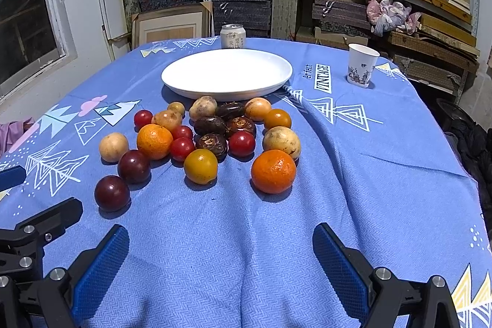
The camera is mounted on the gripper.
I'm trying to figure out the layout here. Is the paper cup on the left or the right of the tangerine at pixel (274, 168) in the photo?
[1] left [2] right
2
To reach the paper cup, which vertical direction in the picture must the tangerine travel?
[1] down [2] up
2
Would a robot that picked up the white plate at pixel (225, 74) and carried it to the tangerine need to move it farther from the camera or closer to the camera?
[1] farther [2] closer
2
